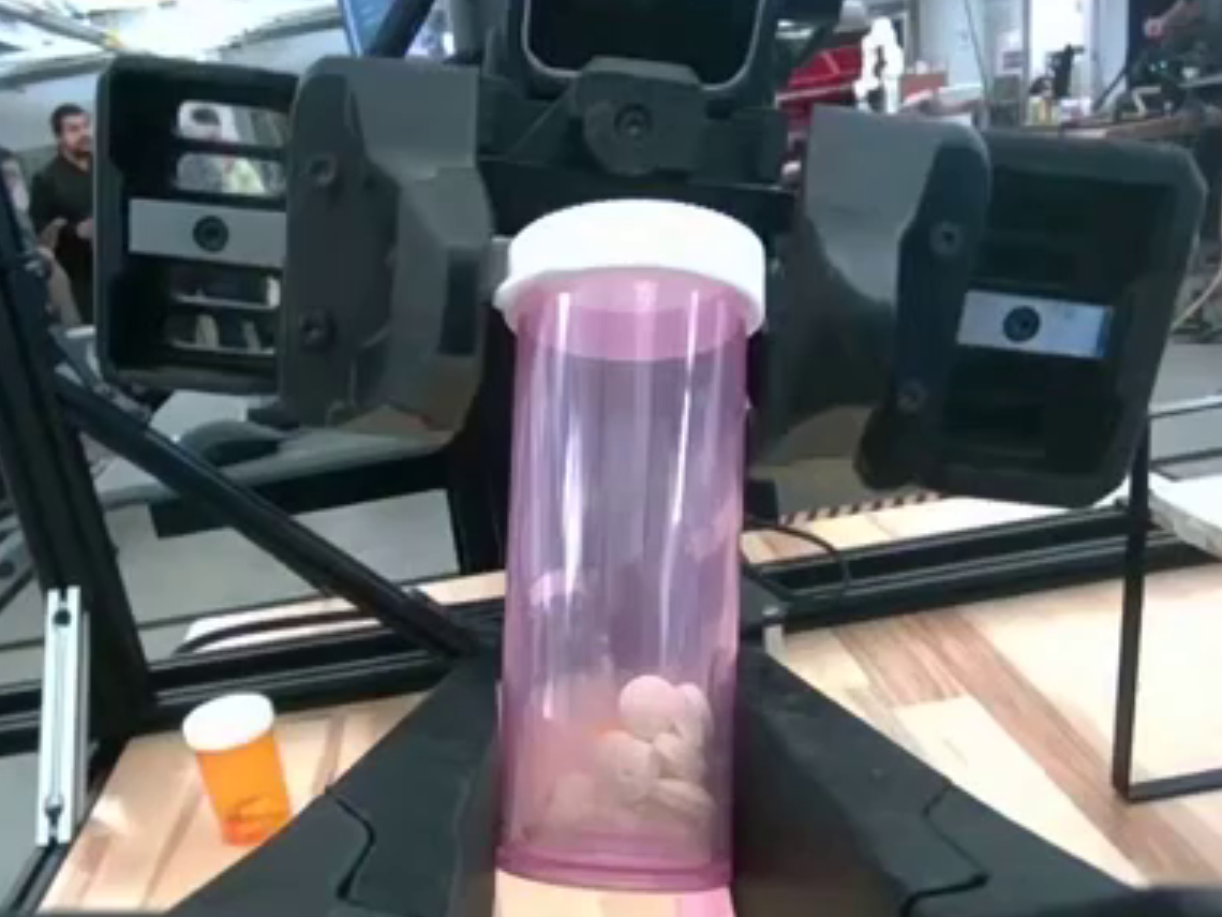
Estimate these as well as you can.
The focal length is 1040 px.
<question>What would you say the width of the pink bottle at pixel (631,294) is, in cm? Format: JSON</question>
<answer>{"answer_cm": 2.4}</answer>
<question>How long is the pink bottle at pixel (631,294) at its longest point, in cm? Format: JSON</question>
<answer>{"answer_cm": 6.9}</answer>
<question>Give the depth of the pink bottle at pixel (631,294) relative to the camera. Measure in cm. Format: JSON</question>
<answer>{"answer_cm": 10.9}</answer>
